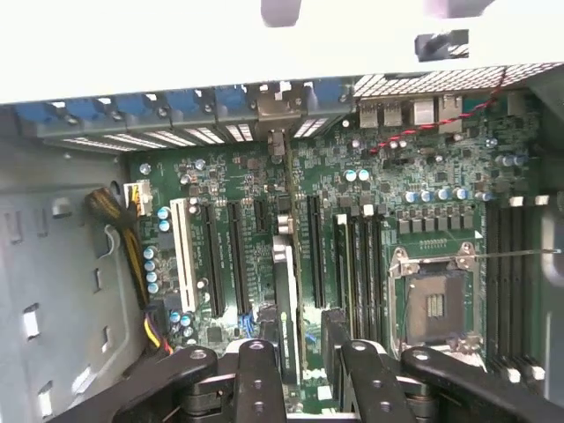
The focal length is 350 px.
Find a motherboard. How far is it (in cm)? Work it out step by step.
Pixel: (359, 222)
Edge pixels: (151, 297), (521, 227)
Size in pixels = √((521 - 151)² + (297 - 227)²) = 377 px
Physical size ≈ 30.4 cm
Depth = focal length · physical size / size in pixels = 350 · 30.4 / 377 = 28.2 cm
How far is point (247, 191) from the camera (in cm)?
26.9
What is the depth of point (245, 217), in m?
0.271
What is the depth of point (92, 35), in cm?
11.1
